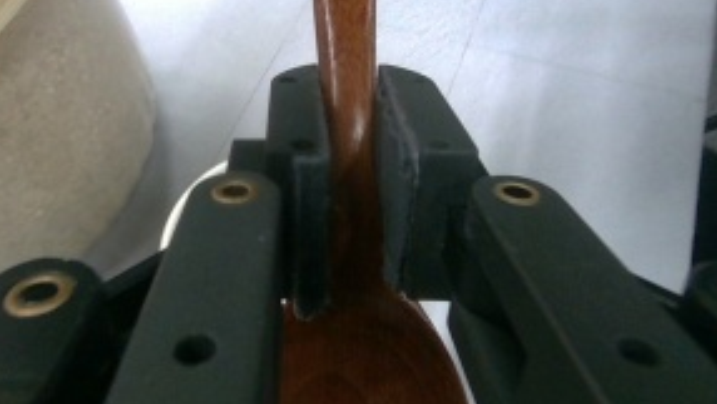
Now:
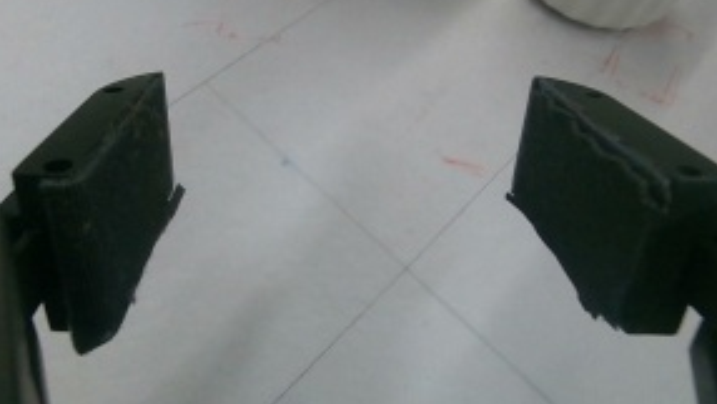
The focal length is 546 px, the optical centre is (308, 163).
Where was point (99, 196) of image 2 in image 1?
on the gripper
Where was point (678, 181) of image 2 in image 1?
on the gripper
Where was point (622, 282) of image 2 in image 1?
on the gripper
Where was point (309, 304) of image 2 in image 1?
out of view
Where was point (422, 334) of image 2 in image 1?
out of view
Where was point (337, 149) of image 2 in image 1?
out of view
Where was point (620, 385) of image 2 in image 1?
out of view
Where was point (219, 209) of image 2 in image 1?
out of view
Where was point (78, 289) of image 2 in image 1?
on the gripper
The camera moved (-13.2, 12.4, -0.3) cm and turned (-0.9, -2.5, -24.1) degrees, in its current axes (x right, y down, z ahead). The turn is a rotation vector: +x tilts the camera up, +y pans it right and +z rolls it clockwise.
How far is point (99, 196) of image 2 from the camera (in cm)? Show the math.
Match in image 1: it moves with the camera, so can't triangulate
Depth ≈ 7.9 cm
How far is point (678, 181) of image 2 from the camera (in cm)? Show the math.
Match in image 1: it moves with the camera, so can't triangulate
Depth ≈ 7.4 cm
